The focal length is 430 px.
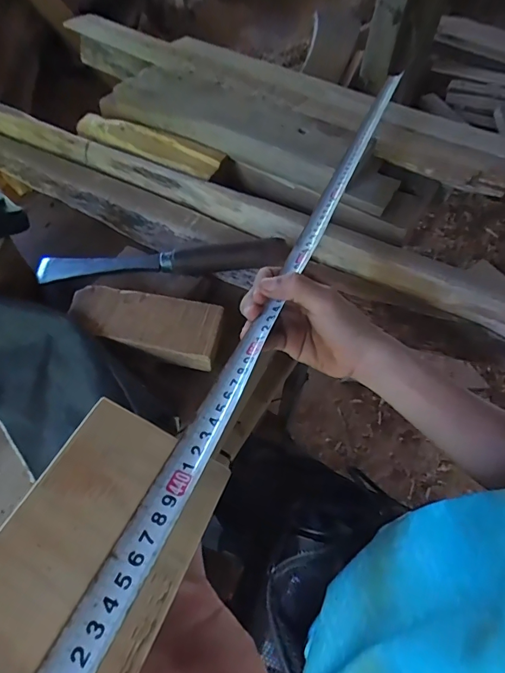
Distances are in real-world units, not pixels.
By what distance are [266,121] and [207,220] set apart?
149 millimetres

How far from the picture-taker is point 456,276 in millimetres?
429

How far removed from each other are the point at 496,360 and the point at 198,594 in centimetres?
34.0

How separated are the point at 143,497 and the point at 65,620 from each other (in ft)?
0.19

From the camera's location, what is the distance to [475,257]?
5.213 ft

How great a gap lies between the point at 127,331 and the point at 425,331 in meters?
0.29

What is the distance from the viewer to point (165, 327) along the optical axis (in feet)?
1.28

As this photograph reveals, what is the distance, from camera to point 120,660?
18.3 cm

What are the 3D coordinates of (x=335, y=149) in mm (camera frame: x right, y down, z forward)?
(92, -209, 479)

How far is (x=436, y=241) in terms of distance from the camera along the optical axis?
155.4 centimetres

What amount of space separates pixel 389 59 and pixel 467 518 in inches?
96.26

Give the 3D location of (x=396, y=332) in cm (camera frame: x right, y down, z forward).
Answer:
(14.5, -0.4, 43.1)

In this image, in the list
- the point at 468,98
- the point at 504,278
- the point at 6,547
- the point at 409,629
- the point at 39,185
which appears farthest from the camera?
the point at 468,98

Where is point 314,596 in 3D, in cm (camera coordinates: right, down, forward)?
(5.1, 21.7, 35.8)

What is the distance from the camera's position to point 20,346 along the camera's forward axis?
15.30 inches

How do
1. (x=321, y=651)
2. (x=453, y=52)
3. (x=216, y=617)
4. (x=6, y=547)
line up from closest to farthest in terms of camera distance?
(x=6, y=547)
(x=216, y=617)
(x=321, y=651)
(x=453, y=52)

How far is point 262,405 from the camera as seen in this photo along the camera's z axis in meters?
0.50

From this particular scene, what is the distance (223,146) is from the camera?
524mm

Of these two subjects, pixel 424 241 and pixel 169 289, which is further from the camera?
pixel 424 241

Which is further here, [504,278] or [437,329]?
[504,278]

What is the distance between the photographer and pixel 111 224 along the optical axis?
507mm

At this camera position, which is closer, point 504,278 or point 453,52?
point 504,278

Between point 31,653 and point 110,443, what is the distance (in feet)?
0.29
